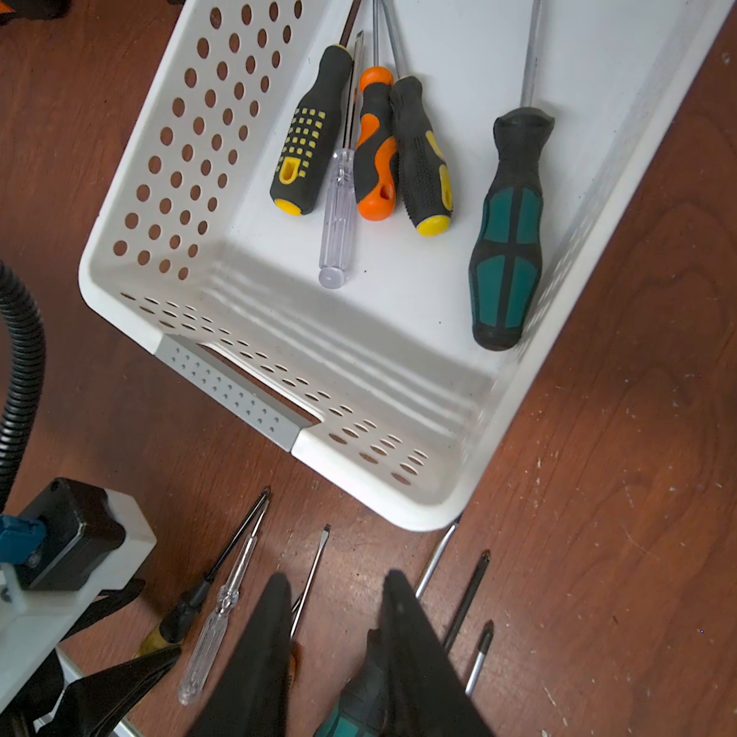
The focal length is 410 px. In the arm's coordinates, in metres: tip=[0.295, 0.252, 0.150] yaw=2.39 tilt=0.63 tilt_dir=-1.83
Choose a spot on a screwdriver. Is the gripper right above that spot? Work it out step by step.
Screwdriver: at (505, 257)
Going straight down, the gripper lands at: (387, 524)
Offset right in the image: about 0.046 m
Offset up in the image: about 0.100 m
Image right, in the arm's axes = (cos(yaw), sin(yaw)) = (cos(2.39), sin(2.39)) = (-0.731, 0.683)
Image up, in the arm's axes = (-sin(yaw), cos(yaw)) = (-0.683, -0.731)
Move = offset right * image right + offset up * image up = 0.046 * (-0.731, 0.683) + 0.100 * (-0.683, -0.731) = (-0.102, -0.042) m
Goal = tip + move = (0.295, 0.252) + (-0.102, -0.042) = (0.193, 0.210) m
Length of the move = sqrt((-0.102)^2 + (-0.042)^2) = 0.110 m
Lined up (within 0.02 m)? 0.110 >= 0.02, so no
